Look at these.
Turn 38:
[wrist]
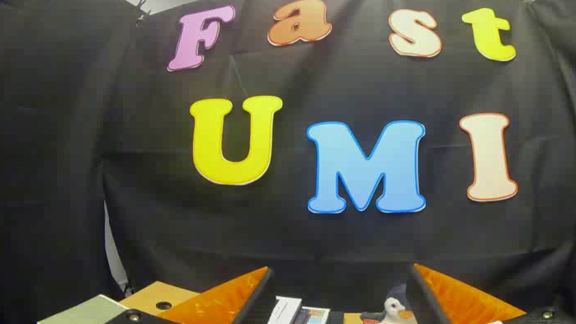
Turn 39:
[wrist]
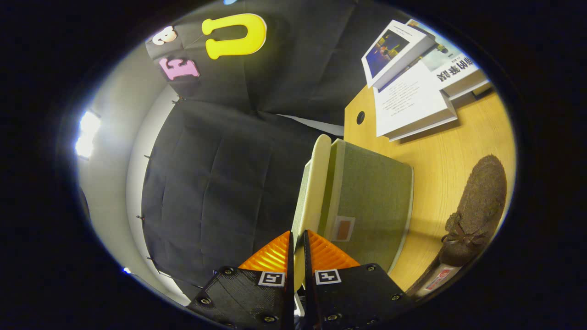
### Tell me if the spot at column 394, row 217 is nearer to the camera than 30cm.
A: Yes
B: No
A

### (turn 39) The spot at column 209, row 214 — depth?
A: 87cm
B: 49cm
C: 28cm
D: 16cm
A

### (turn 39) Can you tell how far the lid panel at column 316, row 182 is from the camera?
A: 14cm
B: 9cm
A

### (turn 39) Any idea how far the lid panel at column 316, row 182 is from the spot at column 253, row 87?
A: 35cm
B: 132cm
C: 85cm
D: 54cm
C

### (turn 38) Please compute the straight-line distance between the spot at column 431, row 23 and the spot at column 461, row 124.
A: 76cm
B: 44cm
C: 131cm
B

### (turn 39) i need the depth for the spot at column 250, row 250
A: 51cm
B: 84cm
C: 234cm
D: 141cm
B

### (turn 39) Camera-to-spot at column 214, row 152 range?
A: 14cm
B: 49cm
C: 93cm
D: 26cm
C

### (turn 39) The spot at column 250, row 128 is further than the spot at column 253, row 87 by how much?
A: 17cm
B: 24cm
B

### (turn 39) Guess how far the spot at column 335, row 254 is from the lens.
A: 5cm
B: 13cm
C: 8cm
C

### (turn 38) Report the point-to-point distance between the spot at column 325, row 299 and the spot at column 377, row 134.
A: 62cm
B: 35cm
A

